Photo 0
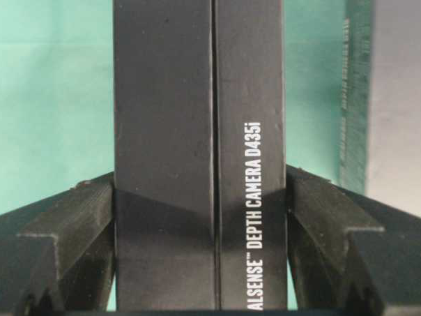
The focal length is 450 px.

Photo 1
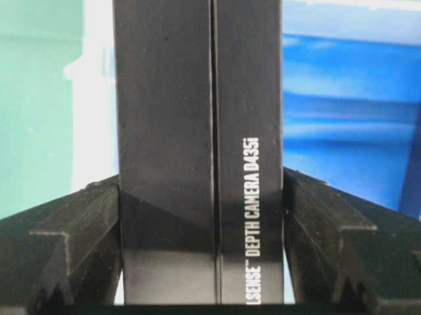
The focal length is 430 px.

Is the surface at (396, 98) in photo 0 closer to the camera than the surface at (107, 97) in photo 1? yes
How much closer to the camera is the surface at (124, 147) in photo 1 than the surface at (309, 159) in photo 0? 16.6 centimetres
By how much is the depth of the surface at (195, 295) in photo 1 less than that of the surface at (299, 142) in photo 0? 15.4 centimetres
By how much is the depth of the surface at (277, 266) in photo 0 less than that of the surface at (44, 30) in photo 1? 26.2 centimetres
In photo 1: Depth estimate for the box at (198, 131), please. roughly 12.1 centimetres
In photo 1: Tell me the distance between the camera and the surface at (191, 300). roughly 13.4 centimetres
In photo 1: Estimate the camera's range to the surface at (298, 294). roughly 12.6 centimetres
